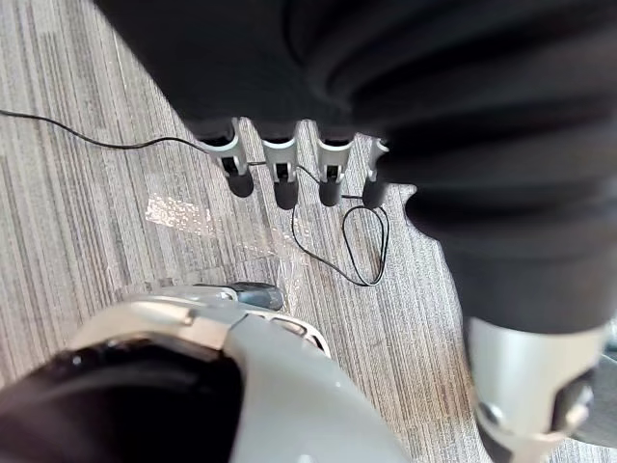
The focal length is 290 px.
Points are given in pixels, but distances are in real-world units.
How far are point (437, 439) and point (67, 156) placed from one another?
941mm

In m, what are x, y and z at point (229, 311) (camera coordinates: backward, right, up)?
(-0.193, -0.058, -0.046)

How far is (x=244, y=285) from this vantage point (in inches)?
20.24

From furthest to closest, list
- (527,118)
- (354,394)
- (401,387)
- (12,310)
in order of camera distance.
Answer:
(401,387)
(12,310)
(354,394)
(527,118)

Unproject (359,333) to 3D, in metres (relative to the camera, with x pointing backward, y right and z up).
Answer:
(-0.627, 0.091, -0.197)

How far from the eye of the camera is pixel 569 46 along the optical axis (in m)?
0.04

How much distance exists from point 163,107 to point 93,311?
1.300 feet

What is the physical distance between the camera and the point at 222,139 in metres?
0.12

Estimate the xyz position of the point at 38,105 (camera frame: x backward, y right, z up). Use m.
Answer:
(-0.509, -0.496, 0.243)

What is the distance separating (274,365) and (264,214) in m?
0.49

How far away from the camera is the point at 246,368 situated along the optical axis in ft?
0.41

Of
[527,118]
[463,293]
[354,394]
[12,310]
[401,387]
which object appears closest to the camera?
[527,118]

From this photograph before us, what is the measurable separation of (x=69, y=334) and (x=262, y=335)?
1.837 ft

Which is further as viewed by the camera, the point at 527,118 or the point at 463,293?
the point at 463,293

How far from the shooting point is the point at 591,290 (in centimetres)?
6.2

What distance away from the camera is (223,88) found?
0.08 m

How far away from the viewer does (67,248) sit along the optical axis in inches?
20.27

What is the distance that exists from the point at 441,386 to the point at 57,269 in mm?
802

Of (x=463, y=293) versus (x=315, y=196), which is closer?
(x=463, y=293)

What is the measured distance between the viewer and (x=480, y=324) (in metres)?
0.10

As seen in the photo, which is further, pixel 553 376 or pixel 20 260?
pixel 20 260

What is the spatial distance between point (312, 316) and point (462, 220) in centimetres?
57.3

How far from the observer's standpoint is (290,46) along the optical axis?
0.06 m
